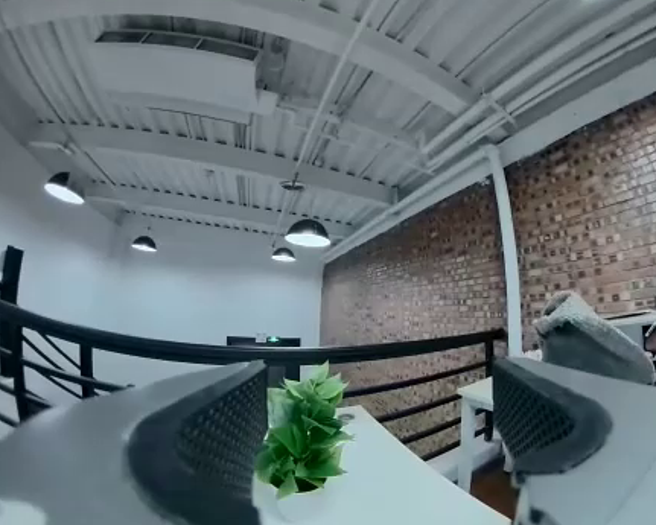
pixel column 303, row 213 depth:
492.4 cm.
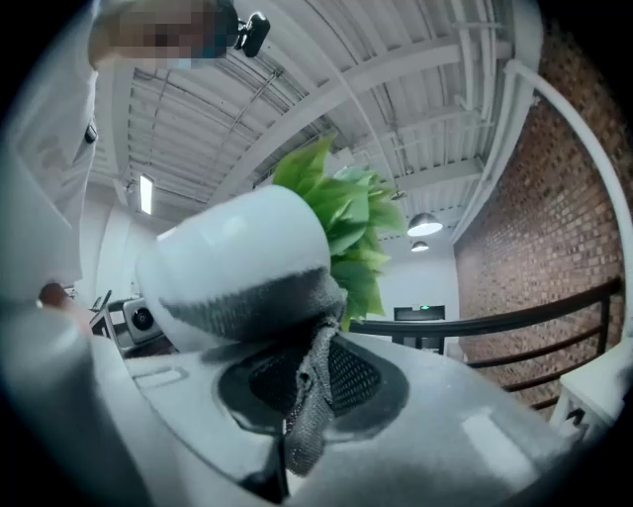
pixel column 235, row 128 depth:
139.9 cm.
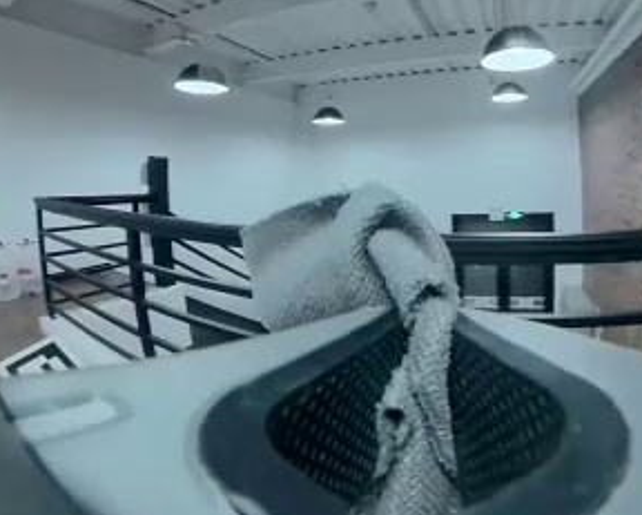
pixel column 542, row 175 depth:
496.4 cm.
